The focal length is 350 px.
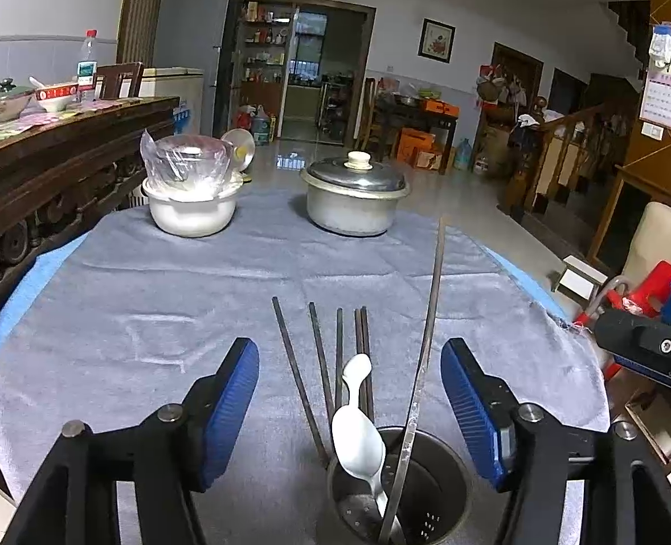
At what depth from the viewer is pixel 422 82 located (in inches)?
164.59

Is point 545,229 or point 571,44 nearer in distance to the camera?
point 545,229

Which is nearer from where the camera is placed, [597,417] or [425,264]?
[597,417]

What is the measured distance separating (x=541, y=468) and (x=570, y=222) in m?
3.173

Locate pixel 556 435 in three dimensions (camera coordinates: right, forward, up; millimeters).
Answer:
(53, 66, -41)

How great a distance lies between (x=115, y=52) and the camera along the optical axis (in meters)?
1.751

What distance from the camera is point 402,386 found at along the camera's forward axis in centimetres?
35.1

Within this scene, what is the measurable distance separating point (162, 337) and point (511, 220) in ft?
10.580

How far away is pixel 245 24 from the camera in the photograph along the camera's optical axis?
3.458 metres

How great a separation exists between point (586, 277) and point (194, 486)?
2.204 m

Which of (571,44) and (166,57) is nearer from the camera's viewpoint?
(166,57)

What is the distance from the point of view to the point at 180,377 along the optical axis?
1.027 feet

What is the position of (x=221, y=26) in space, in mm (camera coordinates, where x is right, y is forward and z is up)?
(-952, 2212, 1975)

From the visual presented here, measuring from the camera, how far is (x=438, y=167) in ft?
13.776

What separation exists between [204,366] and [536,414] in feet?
1.060

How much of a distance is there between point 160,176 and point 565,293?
7.121 feet

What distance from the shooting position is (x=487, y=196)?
3559mm

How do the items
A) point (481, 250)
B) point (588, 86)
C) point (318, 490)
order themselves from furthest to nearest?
point (588, 86), point (481, 250), point (318, 490)

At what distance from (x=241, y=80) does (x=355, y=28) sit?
5.696ft

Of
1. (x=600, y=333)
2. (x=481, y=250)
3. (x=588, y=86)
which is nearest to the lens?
(x=600, y=333)

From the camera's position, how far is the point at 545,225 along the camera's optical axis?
2.680 meters

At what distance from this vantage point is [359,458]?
6.63 inches

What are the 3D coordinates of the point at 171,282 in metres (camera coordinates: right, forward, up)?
(-0.224, 0.443, -0.016)
